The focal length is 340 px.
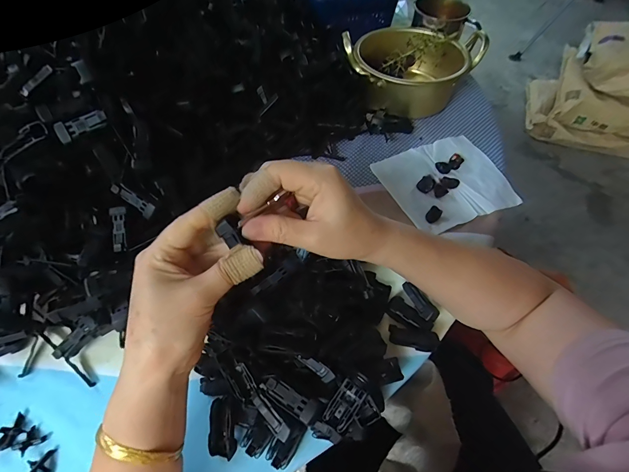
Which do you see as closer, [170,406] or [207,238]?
[170,406]

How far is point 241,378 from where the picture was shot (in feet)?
0.950

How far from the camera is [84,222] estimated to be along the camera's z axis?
34.9 cm

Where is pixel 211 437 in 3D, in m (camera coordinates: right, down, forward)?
(-0.085, 0.167, 0.281)

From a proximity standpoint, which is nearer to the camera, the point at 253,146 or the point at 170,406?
the point at 170,406

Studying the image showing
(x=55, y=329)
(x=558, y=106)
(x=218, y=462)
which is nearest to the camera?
(x=218, y=462)

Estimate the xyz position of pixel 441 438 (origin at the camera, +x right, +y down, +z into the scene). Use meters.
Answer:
(0.175, 0.280, 0.467)

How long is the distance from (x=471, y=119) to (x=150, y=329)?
553mm

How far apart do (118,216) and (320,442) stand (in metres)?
0.281

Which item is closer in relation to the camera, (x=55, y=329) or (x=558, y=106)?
(x=55, y=329)

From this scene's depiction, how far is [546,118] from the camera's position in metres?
1.814

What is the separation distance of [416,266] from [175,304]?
0.196 metres

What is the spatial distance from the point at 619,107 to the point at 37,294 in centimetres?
243.6

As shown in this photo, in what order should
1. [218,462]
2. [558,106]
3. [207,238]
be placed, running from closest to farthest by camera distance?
[207,238] → [218,462] → [558,106]

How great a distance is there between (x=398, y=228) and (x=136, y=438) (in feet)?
0.761

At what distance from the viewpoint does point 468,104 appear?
0.557 meters

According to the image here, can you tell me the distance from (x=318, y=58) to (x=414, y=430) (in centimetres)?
55.0

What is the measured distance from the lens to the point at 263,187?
23.7 centimetres

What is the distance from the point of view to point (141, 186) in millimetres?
339

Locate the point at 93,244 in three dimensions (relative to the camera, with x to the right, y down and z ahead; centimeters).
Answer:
(-20.9, 0.8, 32.1)

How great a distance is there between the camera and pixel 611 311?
48.55 inches

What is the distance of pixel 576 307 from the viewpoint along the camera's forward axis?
31.1cm

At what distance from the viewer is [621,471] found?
210mm
